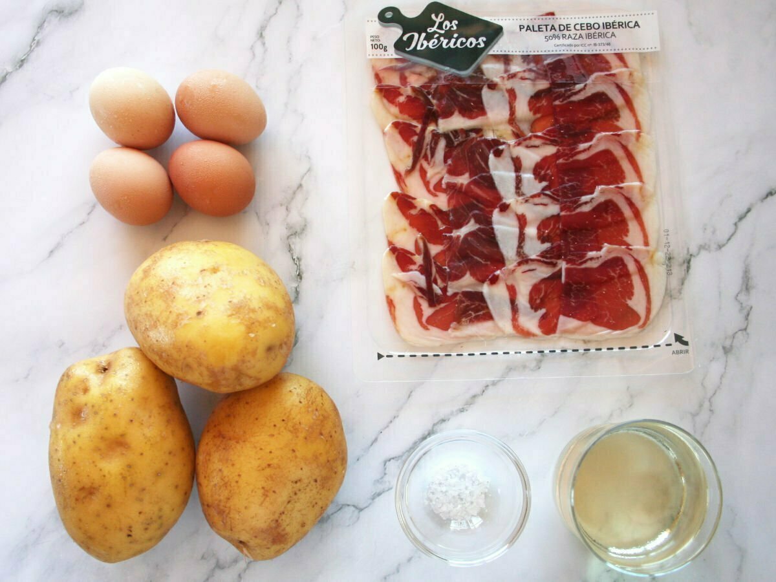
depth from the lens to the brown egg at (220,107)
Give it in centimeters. 49.1cm.
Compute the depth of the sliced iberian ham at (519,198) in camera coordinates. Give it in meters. 0.528m.
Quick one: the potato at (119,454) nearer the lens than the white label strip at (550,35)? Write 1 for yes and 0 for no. 1
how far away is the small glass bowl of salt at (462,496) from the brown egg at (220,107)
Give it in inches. 10.8in.
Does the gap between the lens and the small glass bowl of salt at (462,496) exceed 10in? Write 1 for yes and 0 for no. 1
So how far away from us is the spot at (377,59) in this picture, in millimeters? 538mm.
